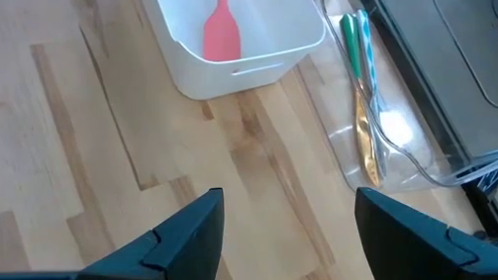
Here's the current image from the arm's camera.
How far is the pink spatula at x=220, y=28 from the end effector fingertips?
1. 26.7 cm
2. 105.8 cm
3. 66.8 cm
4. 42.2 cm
1
